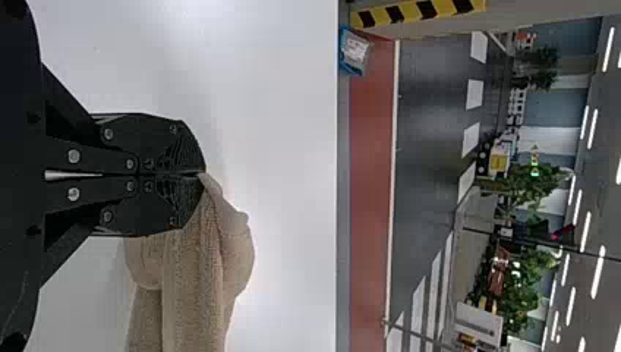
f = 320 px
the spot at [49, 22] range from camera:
0.8 ft
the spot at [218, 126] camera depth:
1.2 ft
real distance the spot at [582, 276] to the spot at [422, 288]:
22.0 ft
